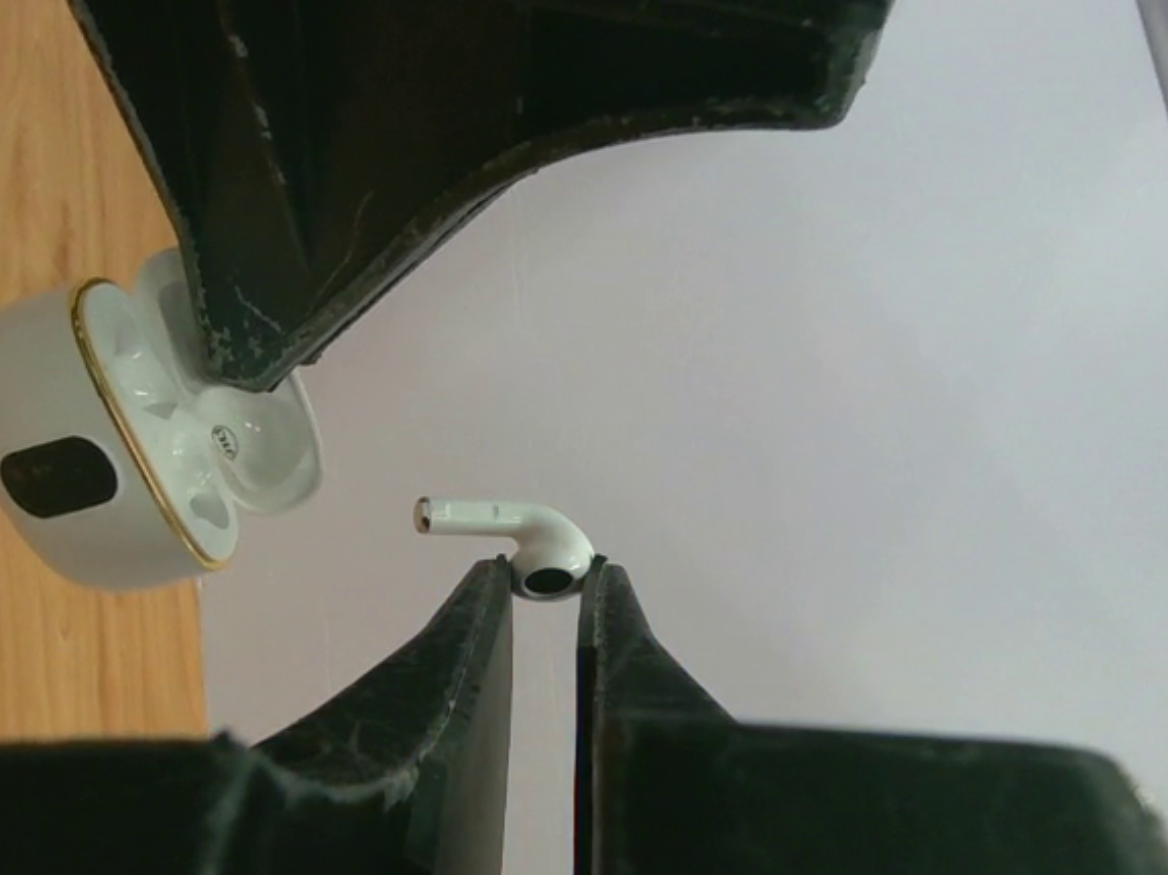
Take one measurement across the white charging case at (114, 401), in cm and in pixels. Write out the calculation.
True size ≈ 5.2 cm
Opposite edges: (32, 298), (232, 549)
Size in the image = √((232 − 32)² + (549 − 298)²) = 321 px
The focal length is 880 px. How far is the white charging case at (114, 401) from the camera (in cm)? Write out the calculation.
Depth = focal length × true size ÷ size in the image = 880 × 5.2 ÷ 321 = 14.3 cm
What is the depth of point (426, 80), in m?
0.11
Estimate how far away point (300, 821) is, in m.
0.04
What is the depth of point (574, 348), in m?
0.60
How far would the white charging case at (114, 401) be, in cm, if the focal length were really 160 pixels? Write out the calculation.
Depth = focal length × true size ÷ size in the image = 160 × 5.2 ÷ 321 = 2.6 cm
